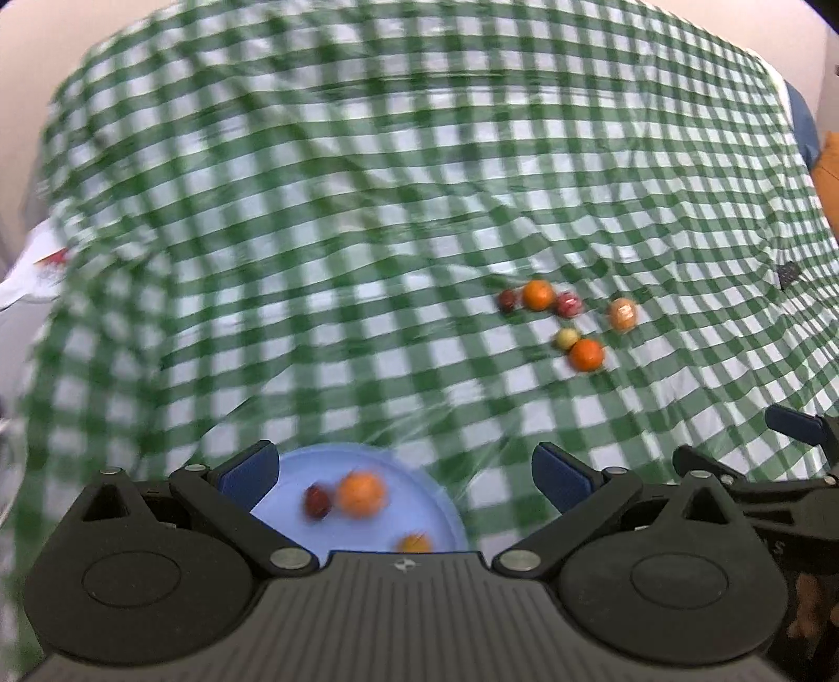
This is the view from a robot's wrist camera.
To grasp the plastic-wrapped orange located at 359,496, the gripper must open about 39 mm.
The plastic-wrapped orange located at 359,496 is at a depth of 282 mm.
